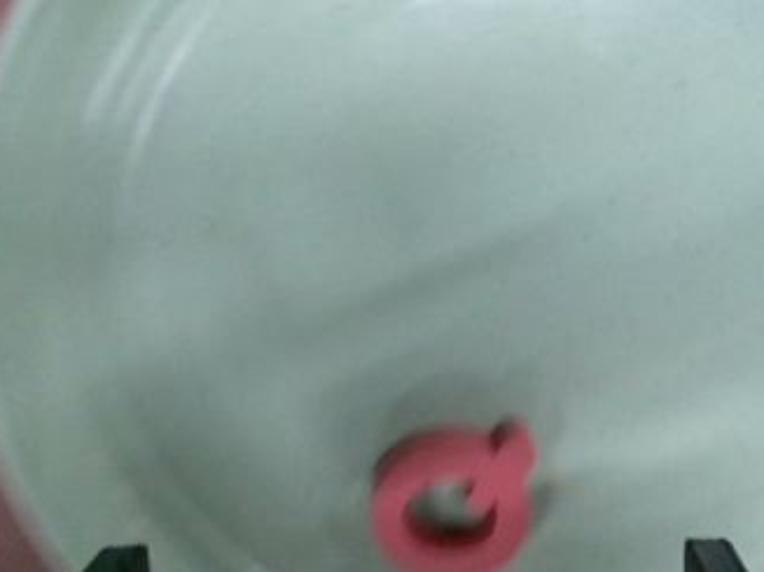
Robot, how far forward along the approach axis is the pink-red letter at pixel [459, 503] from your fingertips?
2.1cm.

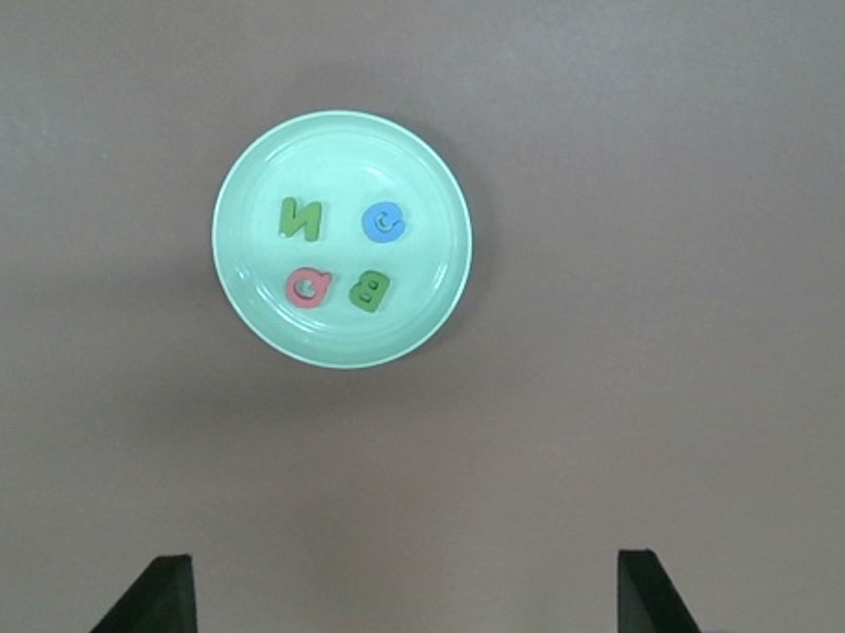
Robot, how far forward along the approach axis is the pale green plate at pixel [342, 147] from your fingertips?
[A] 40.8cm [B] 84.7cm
A

